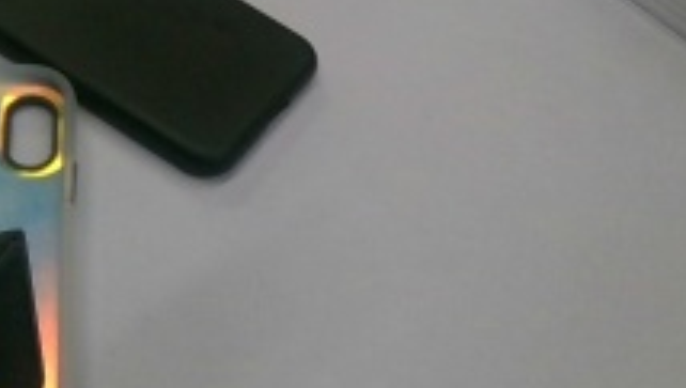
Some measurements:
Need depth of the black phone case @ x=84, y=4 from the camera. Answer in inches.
9.5 inches
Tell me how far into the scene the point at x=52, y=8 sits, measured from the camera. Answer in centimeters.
23.7 centimeters
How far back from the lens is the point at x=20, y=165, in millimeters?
207 millimeters
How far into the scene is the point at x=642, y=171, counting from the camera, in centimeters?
29.7 centimeters
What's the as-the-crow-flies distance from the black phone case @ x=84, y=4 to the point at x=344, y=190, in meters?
0.111 meters
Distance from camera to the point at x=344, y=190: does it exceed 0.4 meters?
no
